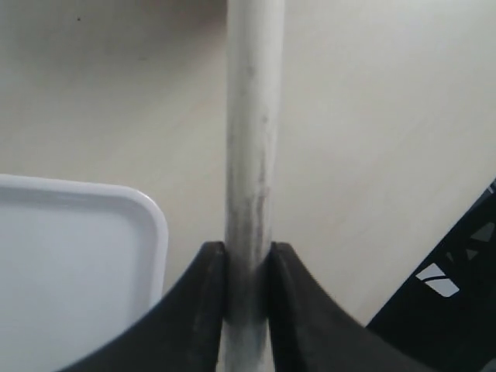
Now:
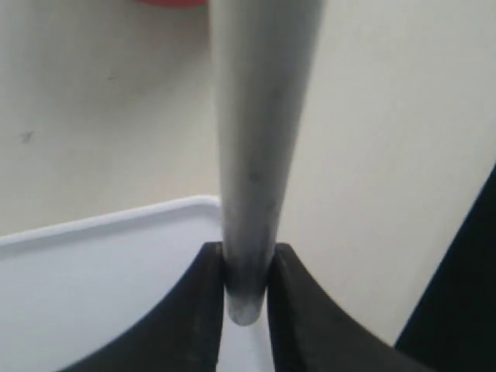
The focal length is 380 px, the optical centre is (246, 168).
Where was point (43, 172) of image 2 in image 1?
out of view
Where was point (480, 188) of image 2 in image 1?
[410, 269]
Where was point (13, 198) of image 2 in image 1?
out of view
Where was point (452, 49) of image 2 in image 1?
[420, 125]
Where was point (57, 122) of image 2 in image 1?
out of view
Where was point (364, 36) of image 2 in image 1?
[349, 82]
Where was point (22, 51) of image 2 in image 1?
out of view
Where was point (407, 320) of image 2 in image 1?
out of view
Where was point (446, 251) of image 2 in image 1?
[365, 326]
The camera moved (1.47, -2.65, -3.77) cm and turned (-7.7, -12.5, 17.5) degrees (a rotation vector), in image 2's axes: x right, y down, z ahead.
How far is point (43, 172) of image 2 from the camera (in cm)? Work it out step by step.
Match in image 1: out of view, so can't triangulate
Estimated depth ≈ 27.0 cm
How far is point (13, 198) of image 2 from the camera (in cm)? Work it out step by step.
Match in image 1: out of view, so can't triangulate
Estimated depth ≈ 27.2 cm
